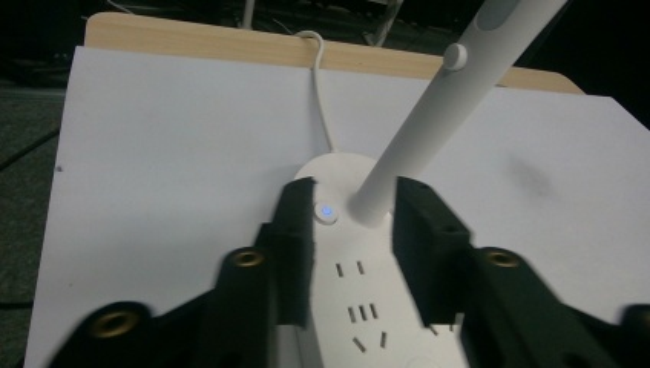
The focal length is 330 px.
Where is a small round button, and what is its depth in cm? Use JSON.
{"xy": [327, 209], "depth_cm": 20.1}
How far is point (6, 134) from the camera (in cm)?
92.1
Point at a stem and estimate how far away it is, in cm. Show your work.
Location: (430, 115)
Edges: (429, 83), (467, 115)
Apparent span = √((467 - 429)² + (115 - 83)²) = 50 px
Physical span ≈ 2.1 cm
Distance = focal length · physical span / apparent span = 330 · 2.1 / 50 = 13.9 cm
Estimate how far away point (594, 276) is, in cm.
29.4
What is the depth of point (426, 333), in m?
0.175
